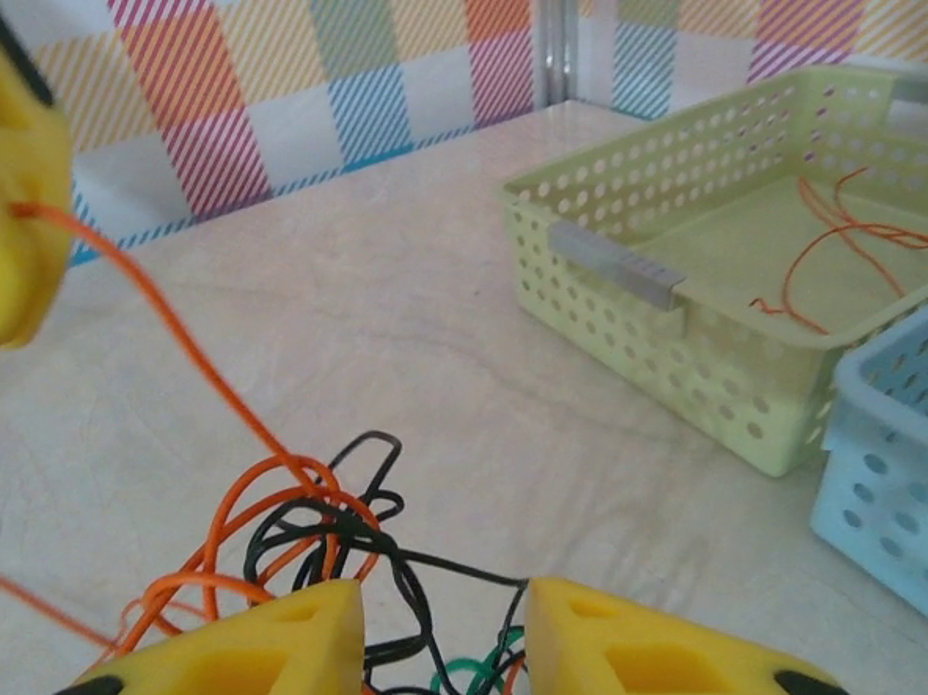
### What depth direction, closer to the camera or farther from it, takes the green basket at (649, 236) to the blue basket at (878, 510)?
closer

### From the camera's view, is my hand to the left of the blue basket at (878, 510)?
Yes.

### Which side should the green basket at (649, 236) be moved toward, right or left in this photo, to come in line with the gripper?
left

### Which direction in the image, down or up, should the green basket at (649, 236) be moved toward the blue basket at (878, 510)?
down

